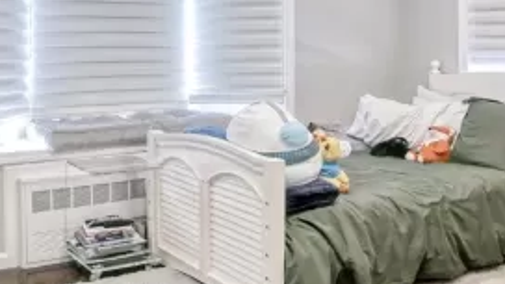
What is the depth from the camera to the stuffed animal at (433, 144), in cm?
399.1
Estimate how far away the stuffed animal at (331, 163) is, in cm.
356.6
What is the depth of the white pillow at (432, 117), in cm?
420.7
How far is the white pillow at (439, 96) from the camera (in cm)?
462.9
